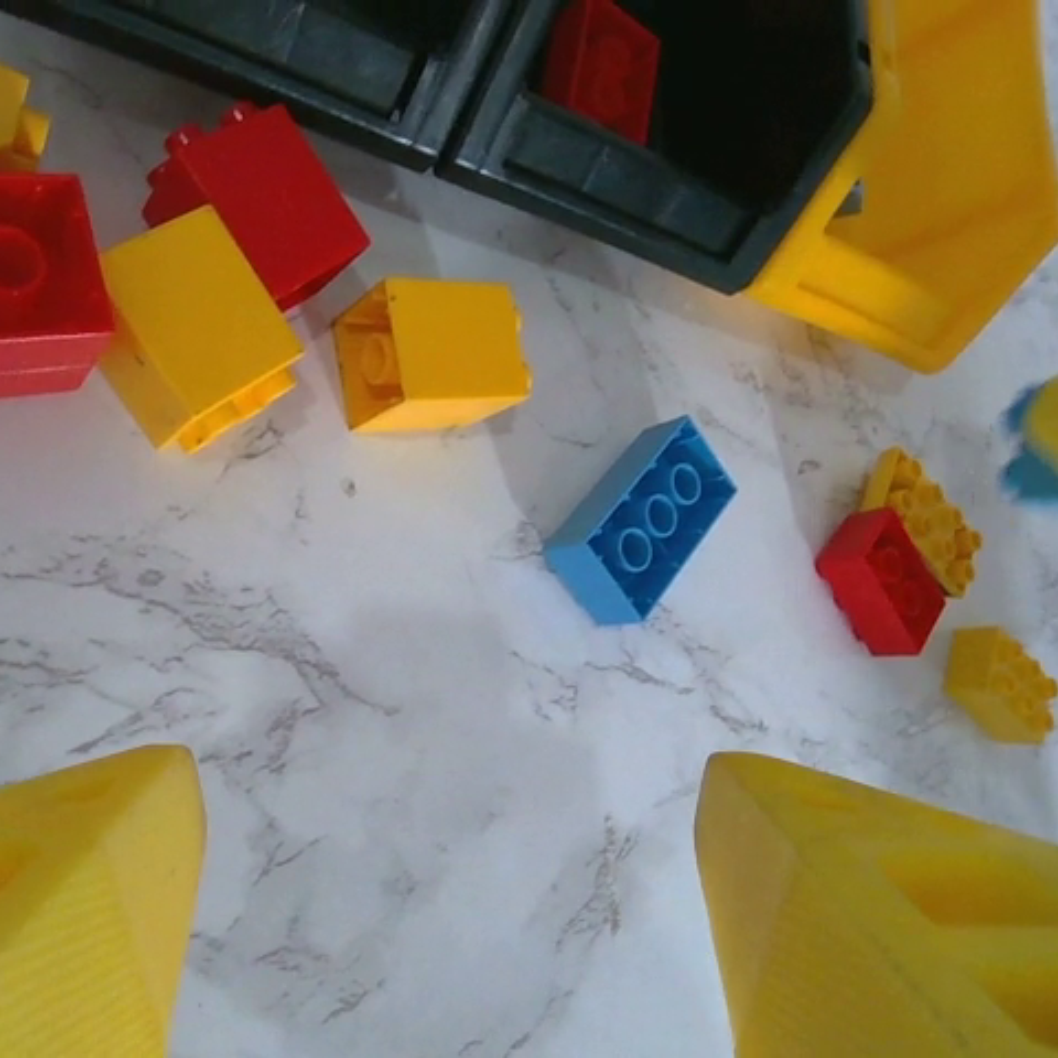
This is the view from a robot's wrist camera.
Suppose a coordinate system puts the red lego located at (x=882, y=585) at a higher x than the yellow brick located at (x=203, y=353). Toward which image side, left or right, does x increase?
Right.
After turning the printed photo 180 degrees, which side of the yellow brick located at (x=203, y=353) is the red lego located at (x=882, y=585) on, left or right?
Left.
